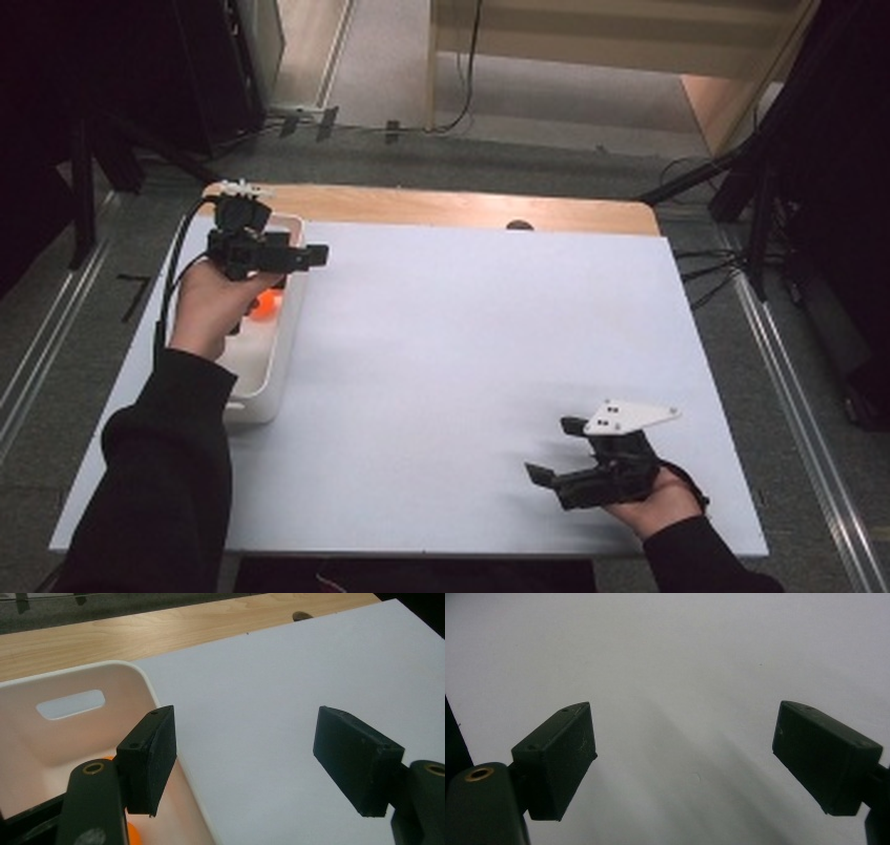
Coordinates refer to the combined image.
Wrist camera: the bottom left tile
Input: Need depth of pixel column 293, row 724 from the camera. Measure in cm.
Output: 27.4 centimetres
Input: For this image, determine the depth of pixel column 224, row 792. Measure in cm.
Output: 22.0 centimetres
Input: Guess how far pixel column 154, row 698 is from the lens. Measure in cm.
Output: 14.1 centimetres
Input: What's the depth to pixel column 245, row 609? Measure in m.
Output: 0.400 metres
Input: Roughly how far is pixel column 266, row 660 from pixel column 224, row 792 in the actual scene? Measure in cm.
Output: 19.1 centimetres
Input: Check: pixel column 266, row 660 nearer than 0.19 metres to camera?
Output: no
